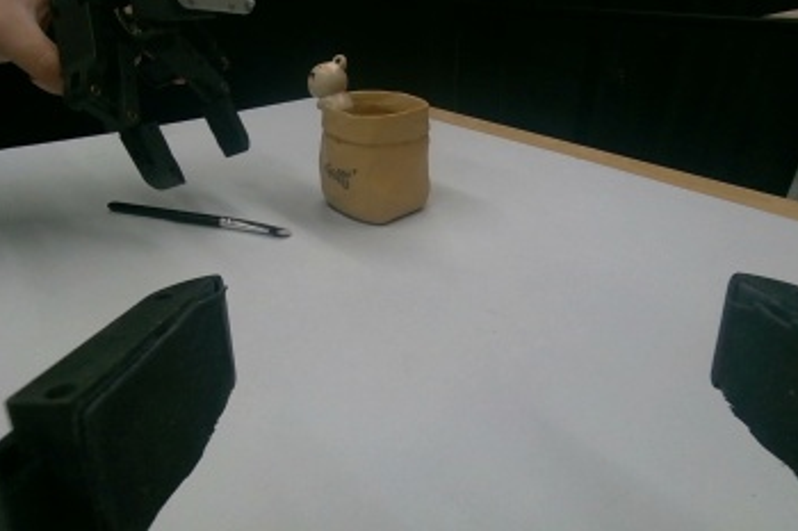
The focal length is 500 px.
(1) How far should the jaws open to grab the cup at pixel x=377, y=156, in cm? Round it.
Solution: approximately 8 cm
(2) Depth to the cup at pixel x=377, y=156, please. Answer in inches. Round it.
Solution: approximately 13 in
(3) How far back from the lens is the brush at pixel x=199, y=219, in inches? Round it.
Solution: approximately 14 in
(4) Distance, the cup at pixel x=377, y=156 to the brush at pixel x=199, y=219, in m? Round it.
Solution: approximately 0.14 m
